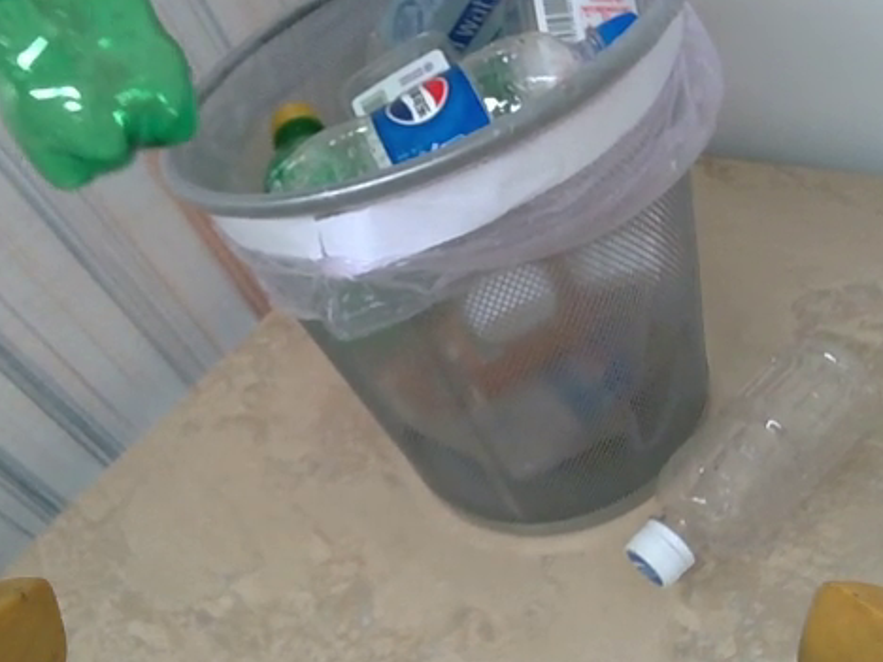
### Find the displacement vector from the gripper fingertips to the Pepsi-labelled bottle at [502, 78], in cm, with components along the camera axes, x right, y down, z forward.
3.7, -16.4, 26.4

